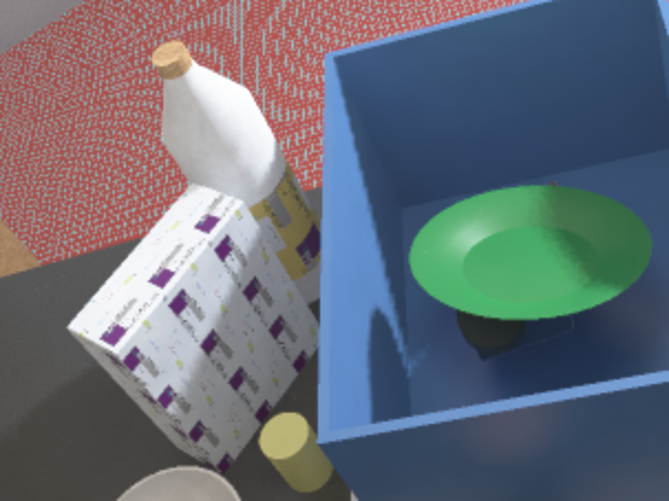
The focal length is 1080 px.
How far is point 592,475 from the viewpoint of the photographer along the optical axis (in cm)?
75.5

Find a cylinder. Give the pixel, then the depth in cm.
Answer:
(296,451), 91.4 cm

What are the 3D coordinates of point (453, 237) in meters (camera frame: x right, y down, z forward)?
(0.101, -0.011, 0.907)

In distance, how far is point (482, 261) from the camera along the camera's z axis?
88.2 cm

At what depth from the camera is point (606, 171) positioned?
1.065 meters

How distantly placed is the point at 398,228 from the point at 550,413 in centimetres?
42.5

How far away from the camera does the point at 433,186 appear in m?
1.100

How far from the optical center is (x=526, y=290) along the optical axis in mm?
839

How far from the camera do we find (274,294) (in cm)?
98.0

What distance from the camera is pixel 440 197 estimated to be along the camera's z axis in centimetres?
111.3

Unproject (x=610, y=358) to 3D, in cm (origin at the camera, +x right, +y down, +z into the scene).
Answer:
(24.1, 9.5, 93.4)

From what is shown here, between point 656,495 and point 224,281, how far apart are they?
38.9 cm

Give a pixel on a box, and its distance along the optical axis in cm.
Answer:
(202,325), 91.8 cm

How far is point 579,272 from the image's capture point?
0.847m
